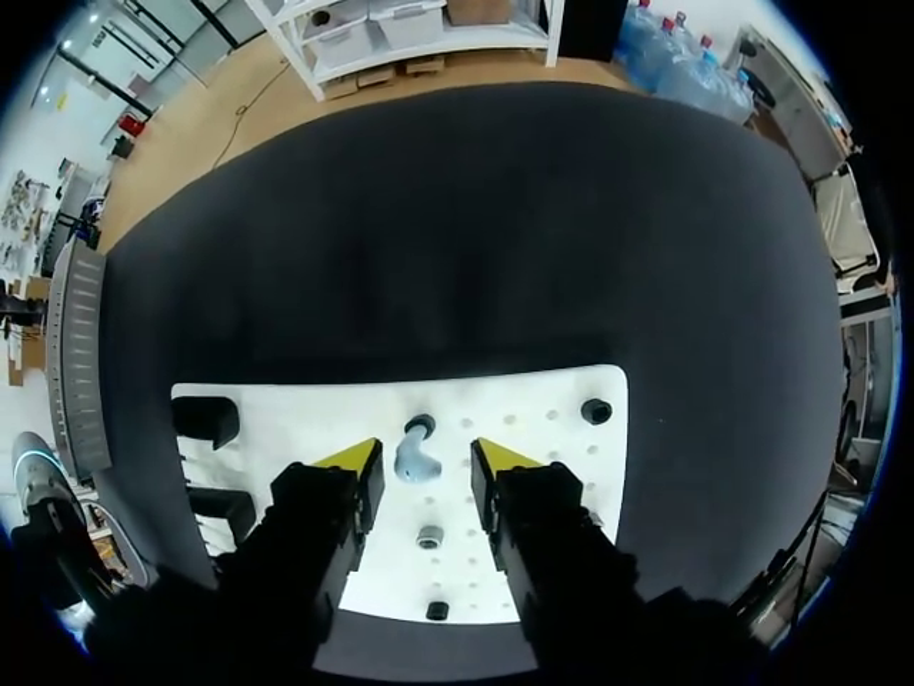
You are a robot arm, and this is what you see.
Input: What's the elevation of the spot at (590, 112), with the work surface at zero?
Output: about 0 mm
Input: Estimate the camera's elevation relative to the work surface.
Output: about 141 mm
